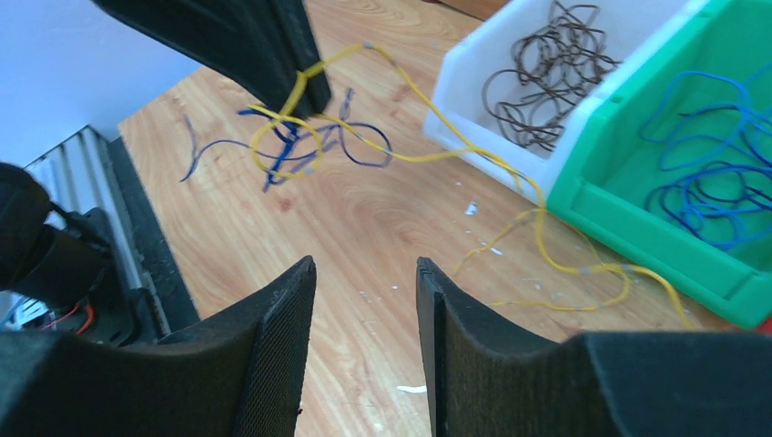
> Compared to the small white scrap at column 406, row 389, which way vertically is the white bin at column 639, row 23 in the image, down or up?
Up.
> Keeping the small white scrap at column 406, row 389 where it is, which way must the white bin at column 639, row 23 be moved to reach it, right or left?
Left.
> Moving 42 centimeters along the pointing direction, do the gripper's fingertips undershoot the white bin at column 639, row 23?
No.
